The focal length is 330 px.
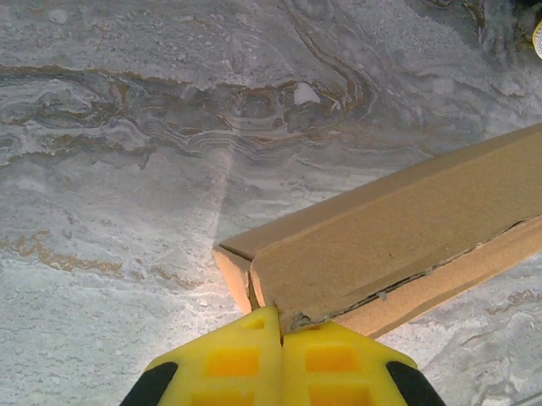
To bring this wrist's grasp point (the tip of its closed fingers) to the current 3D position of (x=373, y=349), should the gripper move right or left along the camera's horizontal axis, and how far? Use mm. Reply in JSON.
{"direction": "right", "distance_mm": 19}

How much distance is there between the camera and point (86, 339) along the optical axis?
0.690 ft

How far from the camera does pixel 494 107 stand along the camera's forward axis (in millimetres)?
309

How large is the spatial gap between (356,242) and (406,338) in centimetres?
19.7

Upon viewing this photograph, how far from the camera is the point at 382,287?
0.099 m

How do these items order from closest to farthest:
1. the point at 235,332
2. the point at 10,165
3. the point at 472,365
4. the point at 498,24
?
the point at 235,332 → the point at 10,165 → the point at 472,365 → the point at 498,24

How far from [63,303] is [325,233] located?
18.5 centimetres

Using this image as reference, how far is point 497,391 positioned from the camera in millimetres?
281

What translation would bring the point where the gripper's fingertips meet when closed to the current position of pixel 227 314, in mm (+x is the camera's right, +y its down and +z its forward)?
(-35, 43, 140)

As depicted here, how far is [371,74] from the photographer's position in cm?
27.9

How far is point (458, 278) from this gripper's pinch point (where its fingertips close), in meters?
0.065

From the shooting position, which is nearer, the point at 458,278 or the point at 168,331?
the point at 458,278

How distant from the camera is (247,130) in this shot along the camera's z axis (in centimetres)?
24.8

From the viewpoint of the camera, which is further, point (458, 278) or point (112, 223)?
point (112, 223)

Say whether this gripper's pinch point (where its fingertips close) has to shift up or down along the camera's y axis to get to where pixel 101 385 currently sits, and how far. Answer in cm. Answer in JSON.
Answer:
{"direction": "down", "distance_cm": 8.1}

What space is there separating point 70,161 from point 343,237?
19.2 centimetres

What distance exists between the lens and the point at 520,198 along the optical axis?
12.3 cm

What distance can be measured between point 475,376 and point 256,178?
0.249 metres

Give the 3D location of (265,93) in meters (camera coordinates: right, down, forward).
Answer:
(-0.007, -0.084, 0.254)

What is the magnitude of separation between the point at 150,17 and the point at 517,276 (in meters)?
0.373

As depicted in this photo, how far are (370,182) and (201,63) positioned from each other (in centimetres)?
15.8

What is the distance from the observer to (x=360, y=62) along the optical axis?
0.277 meters

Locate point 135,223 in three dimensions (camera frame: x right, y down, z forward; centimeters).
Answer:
(-9.4, 1.4, 22.3)

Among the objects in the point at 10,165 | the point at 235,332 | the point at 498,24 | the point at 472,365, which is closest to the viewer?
the point at 235,332

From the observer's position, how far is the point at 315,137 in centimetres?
26.1

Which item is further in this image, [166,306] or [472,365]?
[472,365]

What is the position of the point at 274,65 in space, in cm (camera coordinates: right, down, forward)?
(0.0, -10.7, 25.8)
